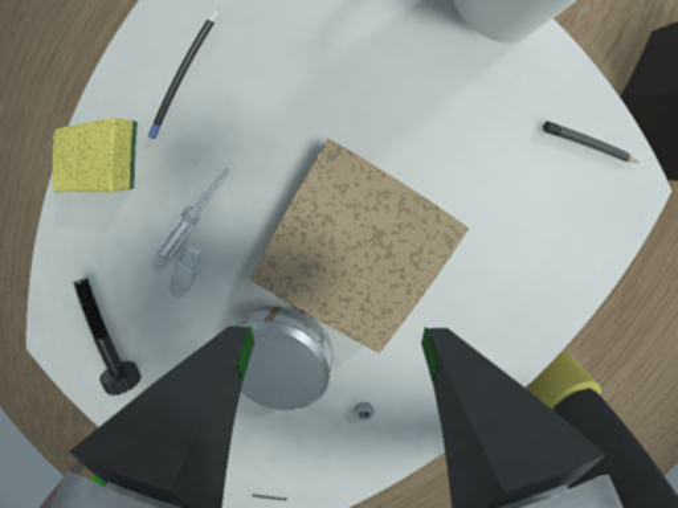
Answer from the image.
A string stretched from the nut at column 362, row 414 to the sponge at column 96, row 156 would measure 12.7 inches.
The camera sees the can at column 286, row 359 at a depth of 8.3 inches.
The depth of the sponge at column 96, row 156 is 7.4 inches.
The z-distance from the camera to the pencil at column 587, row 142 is 7.0 inches.
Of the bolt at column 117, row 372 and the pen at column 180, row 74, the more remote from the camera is the bolt.
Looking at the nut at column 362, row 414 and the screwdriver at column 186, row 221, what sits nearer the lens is the screwdriver.
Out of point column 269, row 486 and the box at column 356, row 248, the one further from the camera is point column 269, row 486.
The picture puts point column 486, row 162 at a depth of 7.9 inches.
